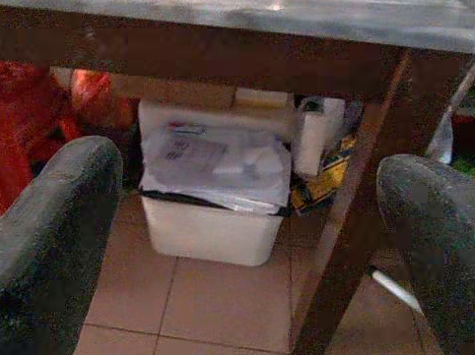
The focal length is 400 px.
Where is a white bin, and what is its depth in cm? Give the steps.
Location: (190, 231)
Opposite edges: (148, 224), (273, 242)
Span in the image = √((273 - 148)² + (242 - 224)²) = 126 px
Actual span ≈ 29.8 cm
Depth = focal length · actual span / span in the image = 400 · 29.8 / 126 = 94.6 cm
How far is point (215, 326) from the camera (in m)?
0.873
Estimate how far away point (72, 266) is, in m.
0.071
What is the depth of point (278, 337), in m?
0.861
